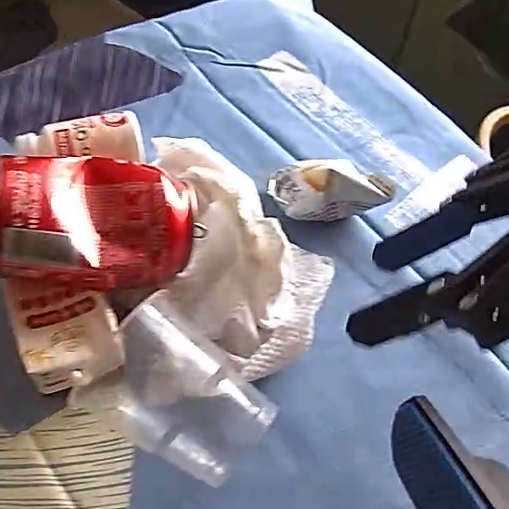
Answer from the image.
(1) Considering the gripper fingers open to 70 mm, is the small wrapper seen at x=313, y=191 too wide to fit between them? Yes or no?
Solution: no
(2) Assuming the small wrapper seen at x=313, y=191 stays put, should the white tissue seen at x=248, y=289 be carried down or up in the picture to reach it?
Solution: up
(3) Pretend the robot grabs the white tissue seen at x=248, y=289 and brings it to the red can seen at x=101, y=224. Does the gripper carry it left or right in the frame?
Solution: left
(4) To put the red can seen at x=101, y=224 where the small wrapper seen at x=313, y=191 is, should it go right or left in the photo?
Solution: right
